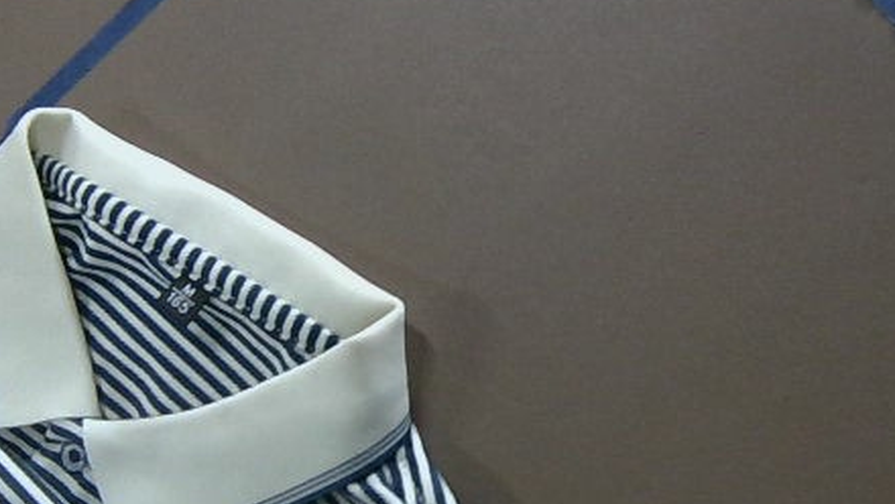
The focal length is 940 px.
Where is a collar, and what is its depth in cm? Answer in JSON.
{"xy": [200, 472], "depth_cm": 30.2}
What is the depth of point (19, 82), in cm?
36.0
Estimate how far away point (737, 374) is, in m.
0.280
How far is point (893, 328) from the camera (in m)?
0.271
